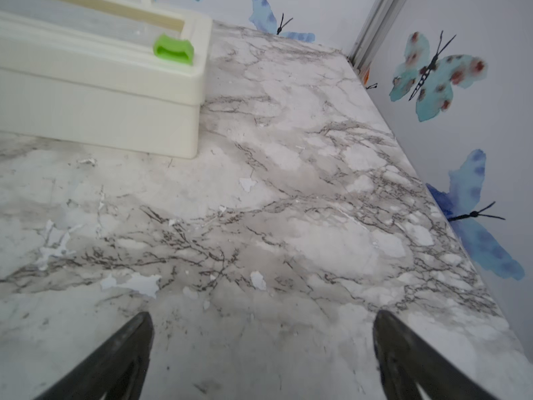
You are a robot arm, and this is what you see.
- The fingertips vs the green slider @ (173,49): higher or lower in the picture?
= Lower
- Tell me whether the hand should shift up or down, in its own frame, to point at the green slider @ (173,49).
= Up
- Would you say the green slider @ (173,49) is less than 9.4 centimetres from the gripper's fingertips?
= Nope
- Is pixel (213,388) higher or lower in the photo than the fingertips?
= Lower
